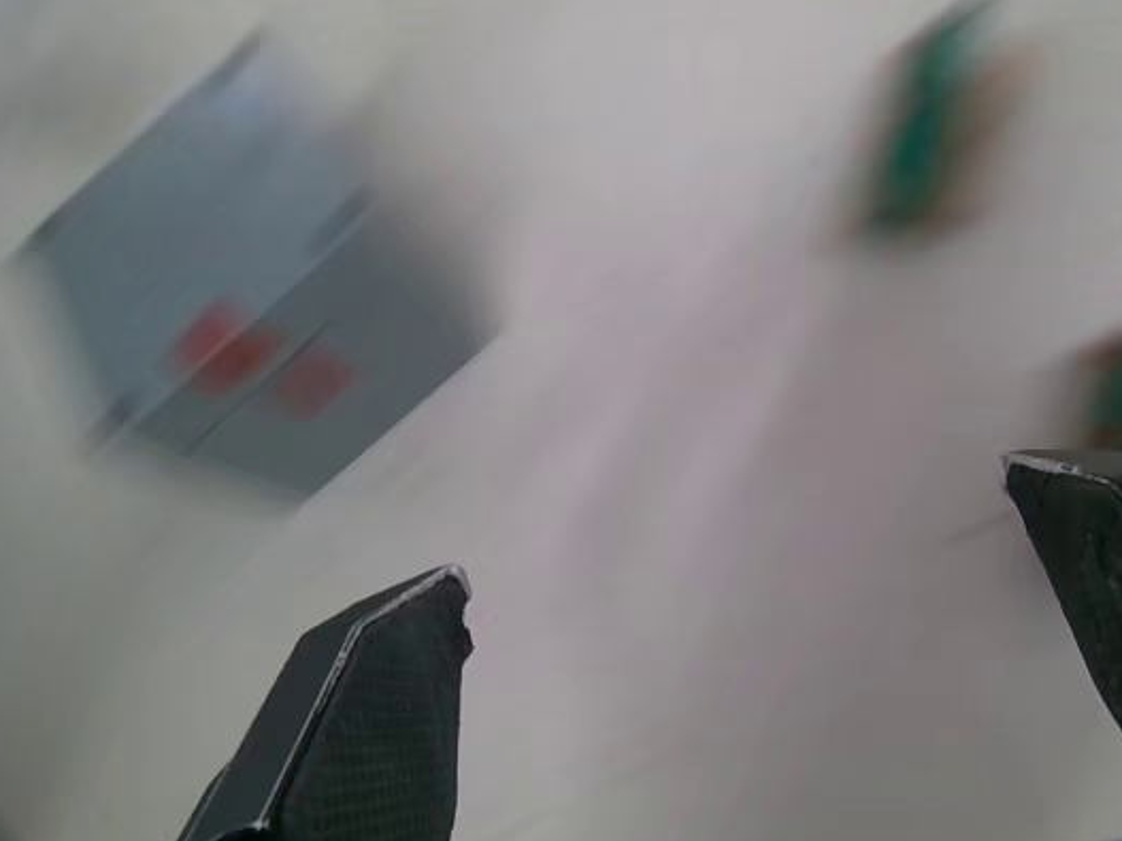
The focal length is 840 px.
(1) In the real world, how wide is the box?
Solution: roughly 6.9cm
